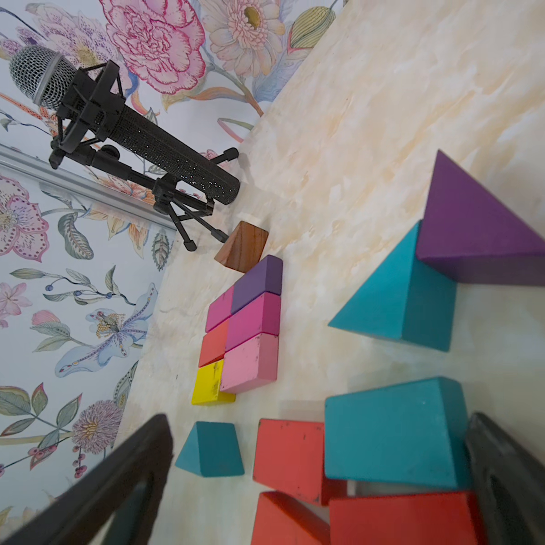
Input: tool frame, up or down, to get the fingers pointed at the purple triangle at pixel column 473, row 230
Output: For pointing at the purple triangle at pixel column 473, row 230, the required vertical shift in the gripper frame is up.
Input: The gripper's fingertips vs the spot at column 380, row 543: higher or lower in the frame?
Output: The gripper's fingertips are higher in the frame.
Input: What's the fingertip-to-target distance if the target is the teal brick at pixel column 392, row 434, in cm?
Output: It measures 3 centimetres.
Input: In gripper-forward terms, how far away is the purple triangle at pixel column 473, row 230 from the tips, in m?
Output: It's 0.03 metres.
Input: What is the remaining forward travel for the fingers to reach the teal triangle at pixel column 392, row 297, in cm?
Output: 3 centimetres ahead.
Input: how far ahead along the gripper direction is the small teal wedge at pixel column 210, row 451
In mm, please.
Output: Something like 66 millimetres.
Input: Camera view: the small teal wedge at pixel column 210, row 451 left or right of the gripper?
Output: I'm going with left.
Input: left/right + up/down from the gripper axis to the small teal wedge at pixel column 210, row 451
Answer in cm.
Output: The gripper should go 7 centimetres to the left and 11 centimetres down.
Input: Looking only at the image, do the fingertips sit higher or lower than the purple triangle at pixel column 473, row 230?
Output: In the image, the fingertips appear lower than the purple triangle at pixel column 473, row 230.
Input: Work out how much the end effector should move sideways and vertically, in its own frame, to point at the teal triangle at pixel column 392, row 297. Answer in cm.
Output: The in-plane displacement from the gripper axis to the teal triangle at pixel column 392, row 297 amounts to 3 centimetres to the right and 3 centimetres up.
